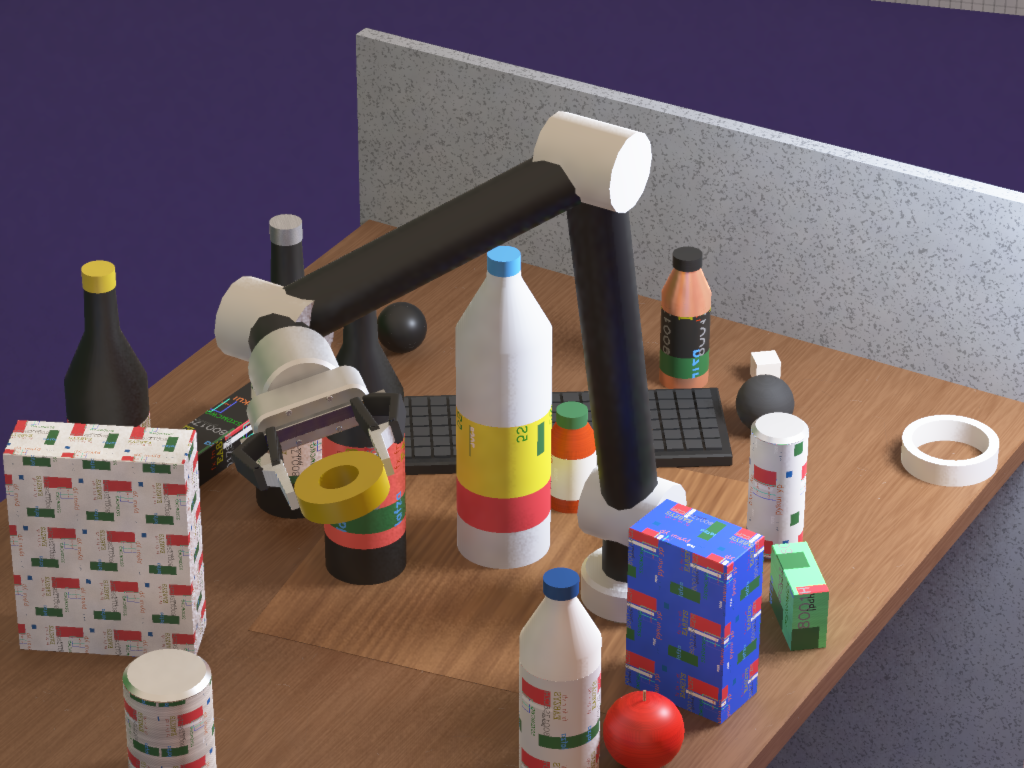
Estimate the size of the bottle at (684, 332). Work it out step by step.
Physical span ~ 14.9 cm
Edges: (683, 387), (687, 246)
Span in pixels = sqrt((687 - 683)**2 + (387 - 246)**2) = 141 px
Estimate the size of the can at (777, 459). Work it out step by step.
Physical span ~ 12.6 cm
Edges: (773, 544), (780, 413)
Span in pixels = sqrt((780 - 773)**2 + (544 - 413)**2) = 131 px
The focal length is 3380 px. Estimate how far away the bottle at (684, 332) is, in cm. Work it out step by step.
Distance = focal length * physical span / span in pixels = 3380 * 14.9 / 141 = 357.2 cm
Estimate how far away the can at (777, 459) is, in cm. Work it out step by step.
Distance = focal length * physical span / span in pixels = 3380 * 12.6 / 131 = 325.1 cm
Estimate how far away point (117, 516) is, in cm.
295.4
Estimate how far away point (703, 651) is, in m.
2.918
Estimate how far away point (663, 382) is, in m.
3.437
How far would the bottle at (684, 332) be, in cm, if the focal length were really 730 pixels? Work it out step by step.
Distance = focal length * physical span / span in pixels = 730 * 14.9 / 141 = 77.1 cm
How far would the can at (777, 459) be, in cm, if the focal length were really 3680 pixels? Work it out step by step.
Distance = focal length * physical span / span in pixels = 3680 * 12.6 / 131 = 354.0 cm
